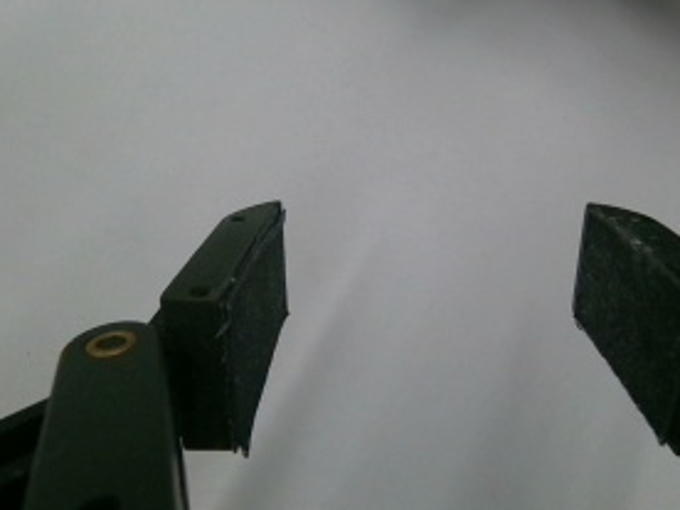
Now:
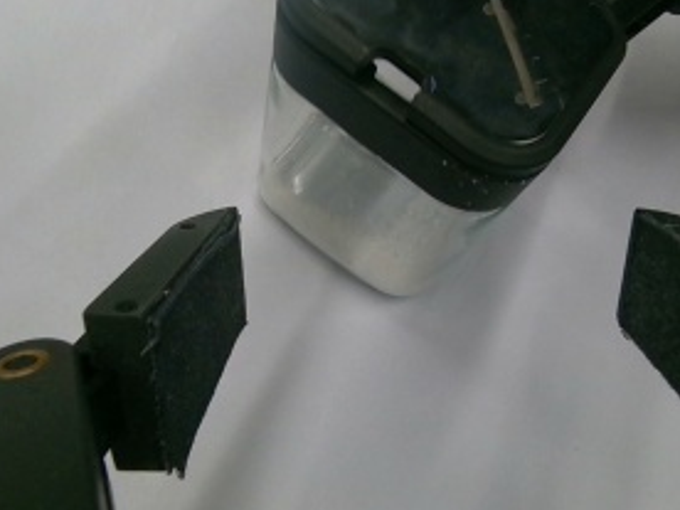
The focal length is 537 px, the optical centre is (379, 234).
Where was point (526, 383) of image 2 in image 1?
[523, 309]
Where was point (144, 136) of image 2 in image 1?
[174, 68]
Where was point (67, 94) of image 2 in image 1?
[105, 27]
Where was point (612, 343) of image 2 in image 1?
hidden
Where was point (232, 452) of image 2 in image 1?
hidden
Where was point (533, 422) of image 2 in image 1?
[528, 344]
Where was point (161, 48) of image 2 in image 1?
out of view
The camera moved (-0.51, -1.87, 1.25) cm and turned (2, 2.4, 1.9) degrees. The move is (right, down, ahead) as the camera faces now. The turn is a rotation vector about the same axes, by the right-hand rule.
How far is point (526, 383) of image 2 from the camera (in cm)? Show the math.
In image 1: (523, 309)
Lens distortion: small
Without the rotation = (523, 309) rotated by (-2, -2.4, -1.9) degrees = (503, 323)
Disparity in y = 323 − 383 = -60 px
Pixels from centre = 323 − 234 = 89 px
Depth = (focal length × move down − pixels from centre × move ahead) ÷ disparity = (537 × (-1.87) − 89 × 1.25) ÷ (-60) = (-1004.19 − 111.25) ÷ (-60) = -1115.44 ÷ (-60) = 18.6 cm
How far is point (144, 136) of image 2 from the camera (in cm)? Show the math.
In image 1: (174, 68)
Lens distortion: small
Without the rotation = (174, 68) rotated by (-2, -2.4, -1.9) degrees = (145, 93)
Disparity in y = 93 − 136 = -43 px
Pixels from centre = 93 − 234 = -141 px
Depth = (focal length × move down − pixels from centre × move ahead) ÷ disparity = (537 × (-1.87) − (-141) × 1.25) ÷ (-43) = (-1004.19 − (-176.25)) ÷ (-43) = -827.94 ÷ (-43) = 19.3 cm
